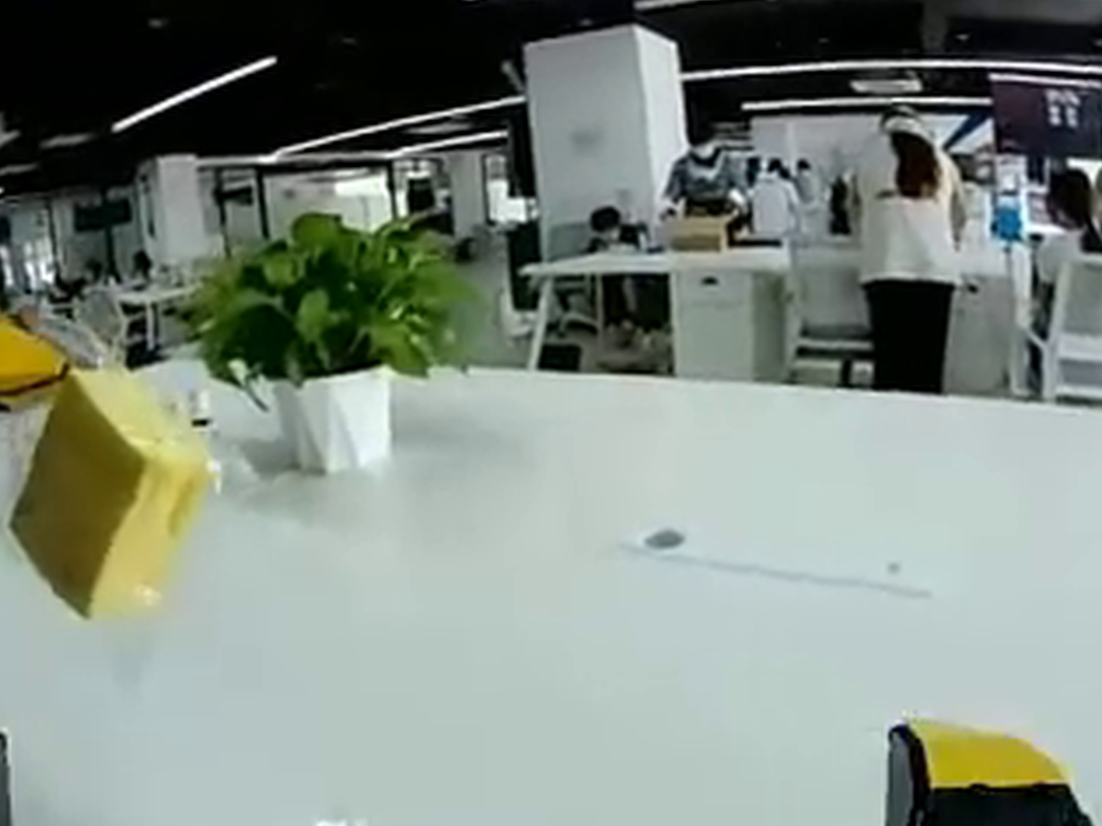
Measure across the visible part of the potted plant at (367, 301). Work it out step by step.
Physical size: about 27.3 cm
Edges: (270, 391), (432, 242)
Apparent size = sqrt((432 - 270)^2 + (391 - 242)^2) = 220 px
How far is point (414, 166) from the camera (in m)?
5.886
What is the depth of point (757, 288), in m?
3.035
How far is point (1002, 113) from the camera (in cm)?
227.2
